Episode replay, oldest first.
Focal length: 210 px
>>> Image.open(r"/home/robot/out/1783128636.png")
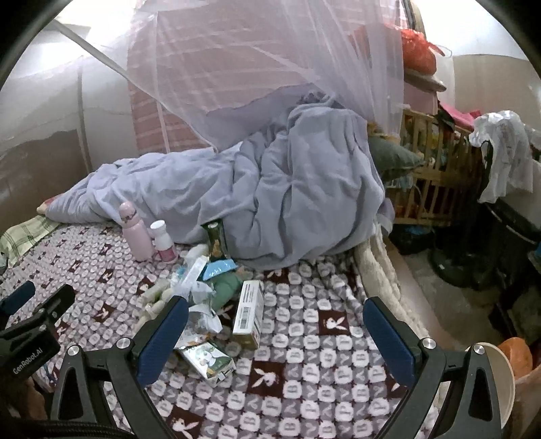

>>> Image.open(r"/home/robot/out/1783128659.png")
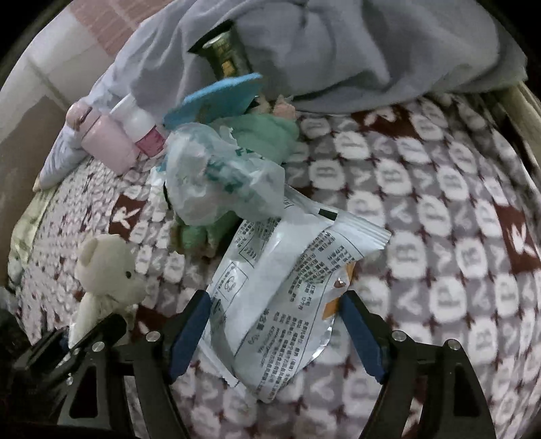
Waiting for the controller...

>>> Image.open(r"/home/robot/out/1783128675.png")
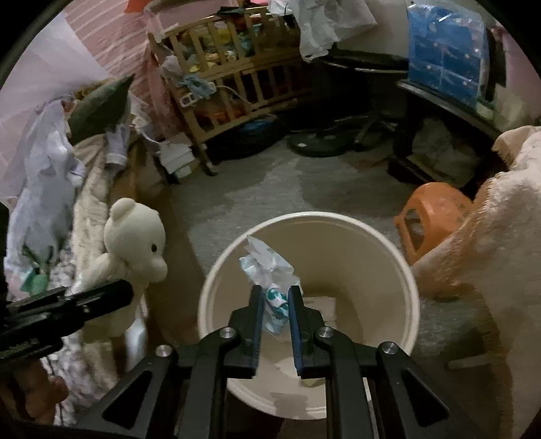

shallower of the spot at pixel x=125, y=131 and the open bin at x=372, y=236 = the open bin at x=372, y=236
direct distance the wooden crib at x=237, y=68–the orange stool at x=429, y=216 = 39.0 inches
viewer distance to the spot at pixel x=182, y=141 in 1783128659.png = 3.3 inches
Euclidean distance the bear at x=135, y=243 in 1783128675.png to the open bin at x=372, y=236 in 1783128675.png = 10.5 inches
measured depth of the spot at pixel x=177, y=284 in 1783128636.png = 13.9 inches
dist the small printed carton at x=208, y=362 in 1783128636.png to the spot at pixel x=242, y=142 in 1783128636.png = 20.4 inches
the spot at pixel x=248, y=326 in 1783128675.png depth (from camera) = 3.2 inches
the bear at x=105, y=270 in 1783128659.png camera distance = 4.0 inches
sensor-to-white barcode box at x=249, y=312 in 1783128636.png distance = 11.6 inches
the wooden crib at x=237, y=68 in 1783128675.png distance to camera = 28.4 inches
